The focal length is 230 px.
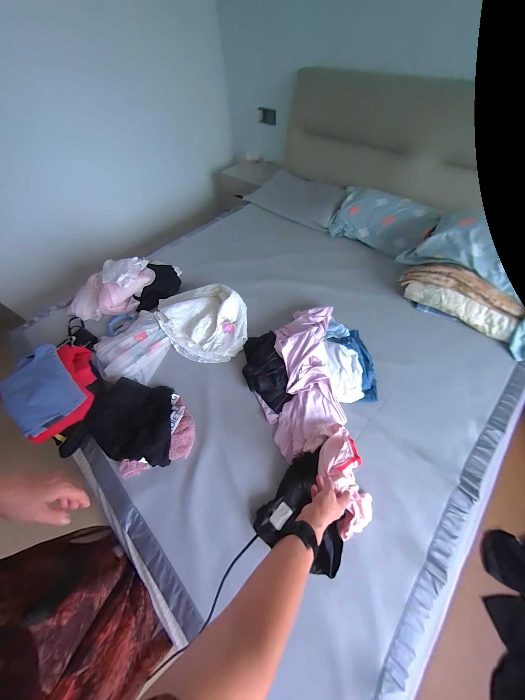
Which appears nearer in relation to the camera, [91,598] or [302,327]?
[91,598]

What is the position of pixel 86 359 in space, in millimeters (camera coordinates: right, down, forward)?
(-701, 37, 904)

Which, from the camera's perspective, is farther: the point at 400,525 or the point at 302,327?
the point at 302,327

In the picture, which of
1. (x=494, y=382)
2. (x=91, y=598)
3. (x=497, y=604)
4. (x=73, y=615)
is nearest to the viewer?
(x=73, y=615)

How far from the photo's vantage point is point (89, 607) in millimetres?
399

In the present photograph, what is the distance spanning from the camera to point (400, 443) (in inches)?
28.75

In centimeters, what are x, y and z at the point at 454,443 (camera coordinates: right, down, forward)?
(60.8, 29.7, 72.0)

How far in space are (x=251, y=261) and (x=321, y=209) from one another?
23.49 inches

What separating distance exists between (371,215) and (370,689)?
1.72 m

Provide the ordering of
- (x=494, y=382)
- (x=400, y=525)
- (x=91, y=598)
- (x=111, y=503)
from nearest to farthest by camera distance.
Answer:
(x=91, y=598) < (x=400, y=525) < (x=111, y=503) < (x=494, y=382)

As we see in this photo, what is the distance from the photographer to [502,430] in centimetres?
75.5

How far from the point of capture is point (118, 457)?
0.74 m

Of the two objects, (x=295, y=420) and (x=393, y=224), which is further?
(x=393, y=224)

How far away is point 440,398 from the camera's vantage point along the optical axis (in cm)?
80.8

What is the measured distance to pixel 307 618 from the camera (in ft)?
1.77

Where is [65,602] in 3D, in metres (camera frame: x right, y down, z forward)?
(-0.312, 0.399, 0.359)

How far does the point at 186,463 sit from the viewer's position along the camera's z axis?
2.490 ft

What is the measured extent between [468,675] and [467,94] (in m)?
2.68

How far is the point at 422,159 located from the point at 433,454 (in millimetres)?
1855

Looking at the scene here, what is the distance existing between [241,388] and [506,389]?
0.96 m

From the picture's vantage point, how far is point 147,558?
24.44 inches

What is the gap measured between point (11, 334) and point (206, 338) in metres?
0.98

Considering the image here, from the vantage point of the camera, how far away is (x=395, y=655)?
1.677 feet
